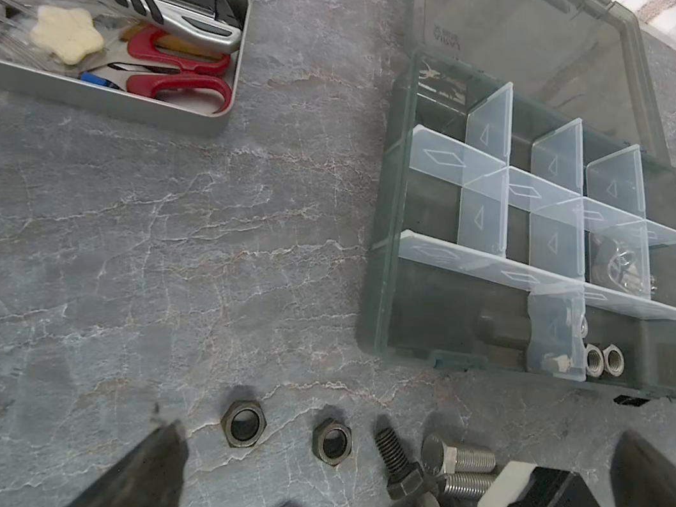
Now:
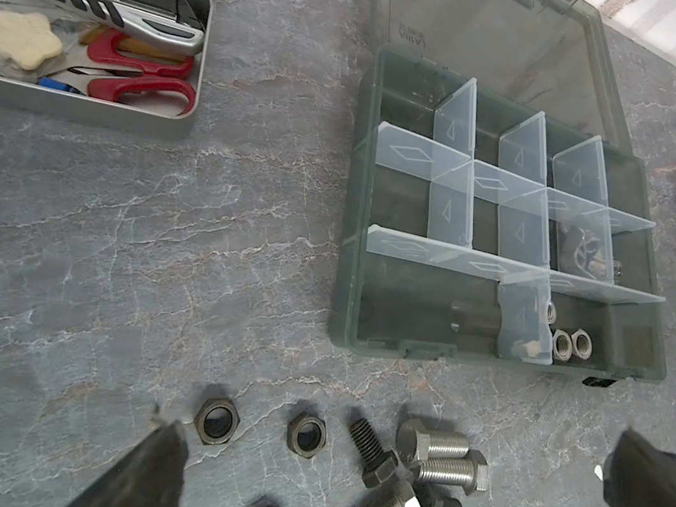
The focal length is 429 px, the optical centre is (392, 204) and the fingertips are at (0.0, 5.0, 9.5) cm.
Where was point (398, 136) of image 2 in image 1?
[432, 140]
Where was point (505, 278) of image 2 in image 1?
[537, 288]
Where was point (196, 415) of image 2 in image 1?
[223, 417]
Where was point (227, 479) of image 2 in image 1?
[252, 483]
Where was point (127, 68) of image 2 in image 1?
[165, 64]
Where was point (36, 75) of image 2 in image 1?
[77, 70]
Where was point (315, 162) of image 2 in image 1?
[346, 164]
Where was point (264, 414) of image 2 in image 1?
[290, 418]
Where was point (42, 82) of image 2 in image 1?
[83, 76]
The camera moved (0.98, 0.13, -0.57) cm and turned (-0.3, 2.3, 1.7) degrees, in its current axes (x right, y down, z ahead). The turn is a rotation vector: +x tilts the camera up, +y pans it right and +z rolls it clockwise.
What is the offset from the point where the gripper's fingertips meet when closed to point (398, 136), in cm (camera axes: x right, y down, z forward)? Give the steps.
In image 1: (432, 140)
Lens distortion: small
Corrected for the turn = (432, 140) rotated by (0.3, -2.3, -1.7) degrees = (413, 137)
Parallax in x = 413 − 398 = 15 px
Pixels from centre = 413 − 392 = 21 px
Depth = (focal length × move right − pixels from centre × move ahead) ÷ parallax = (429 × 0.98 − 21 × (-0.57)) ÷ 15 = (420.42 − (-11.97)) ÷ 15 = 432.39 ÷ 15 = 28.8 cm
Right of the camera ≈ 0.4 cm
Down from the camera ≈ -4.3 cm
Offset = (right, down, depth) − fingertips = (0.4, -4.3, 28.8) − (0.0, 5.0, 9.5) = (0.4, -9.3, 19.3) cm
Is that point where the fingertips would close? no
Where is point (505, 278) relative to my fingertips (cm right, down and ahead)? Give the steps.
In image 1: (537, 288)
Lens distortion: small
Corrected for the turn = (537, 288) rotated by (0.3, -2.3, -1.7) degrees = (520, 281)
Parallax in x = 520 − 505 = 15 px
Pixels from centre = 520 − 392 = 128 px
Depth = (focal length × move right − pixels from centre × move ahead) ÷ parallax = (429 × 0.98 − 128 × (-0.57)) ÷ 15 = (420.42 − (-72.96)) ÷ 15 = 493.38 ÷ 15 = 32.9 cm
Right of the camera ≈ 8.6 cm
Down from the camera ≈ 5.3 cm
Offset = (right, down, depth) − fingertips = (8.6, 5.3, 32.9) − (0.0, 5.0, 9.5) = (8.6, 0.3, 23.4) cm
Is that point where the fingertips would close? no
